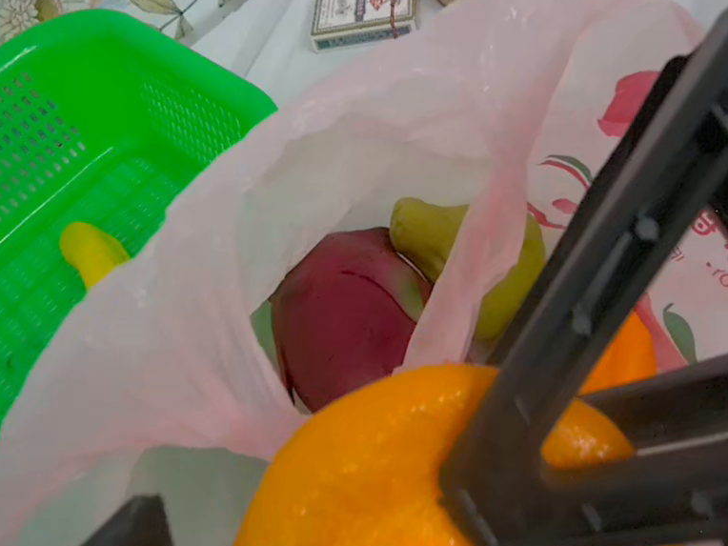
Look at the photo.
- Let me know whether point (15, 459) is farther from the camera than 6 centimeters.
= yes
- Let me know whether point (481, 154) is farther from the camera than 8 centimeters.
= yes
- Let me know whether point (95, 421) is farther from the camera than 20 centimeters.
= no
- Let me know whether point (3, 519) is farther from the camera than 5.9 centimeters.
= yes
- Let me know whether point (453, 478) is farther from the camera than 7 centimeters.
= yes
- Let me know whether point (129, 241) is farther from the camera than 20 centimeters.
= yes
